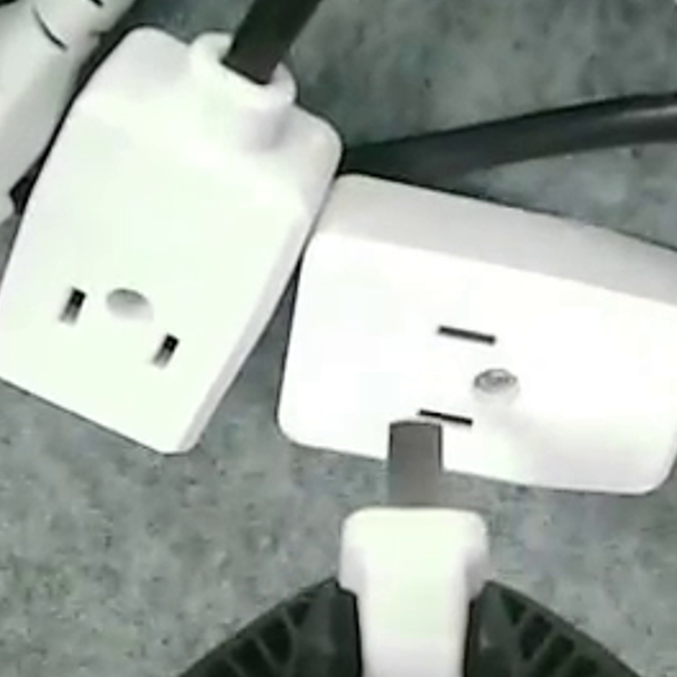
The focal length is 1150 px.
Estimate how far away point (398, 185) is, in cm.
14.6
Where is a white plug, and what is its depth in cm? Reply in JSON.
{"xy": [409, 573], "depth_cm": 12.2}
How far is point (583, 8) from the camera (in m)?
0.134
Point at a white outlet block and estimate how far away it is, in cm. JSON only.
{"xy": [506, 334], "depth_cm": 14.0}
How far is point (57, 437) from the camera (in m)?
0.189
